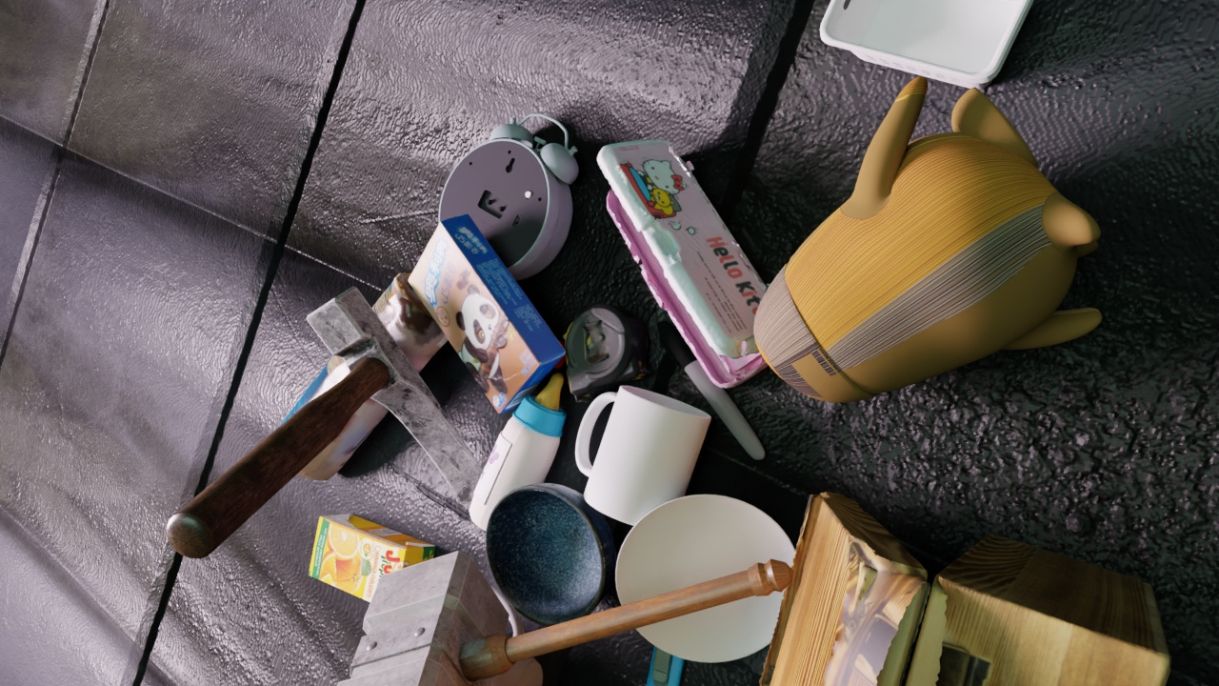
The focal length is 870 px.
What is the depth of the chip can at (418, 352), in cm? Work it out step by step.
Opposite edges: (430, 313), (298, 475)
True size across the view ≈ 19.9 cm
Size in the image = √((430 - 298)² + (475 - 313)²) = 209 px
Distance = focal length · true size / size in the image = 870 · 19.9 / 209 = 82.8 cm
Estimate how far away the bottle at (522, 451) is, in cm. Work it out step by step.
Opposite edges: (557, 373), (486, 529)
True size across the view ≈ 14.6 cm
Size in the image = √((557 - 486)² + (529 - 373)²) = 171 px
Distance = focal length · true size / size in the image = 870 · 14.6 / 171 = 74.3 cm
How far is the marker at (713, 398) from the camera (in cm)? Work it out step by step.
Opposite edges: (659, 322), (764, 458)
True size across the view ≈ 13.5 cm
Size in the image = √((764 - 659)² + (458 - 322)²) = 172 px
Distance = focal length · true size / size in the image = 870 · 13.5 / 172 = 68.3 cm
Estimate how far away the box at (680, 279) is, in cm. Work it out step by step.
Opposite edges: (611, 143), (758, 373)
True size across the view ≈ 20.6 cm
Size in the image = √((758 - 611)² + (373 - 143)²) = 273 px
Distance = focal length · true size / size in the image = 870 · 20.6 / 273 = 65.6 cm
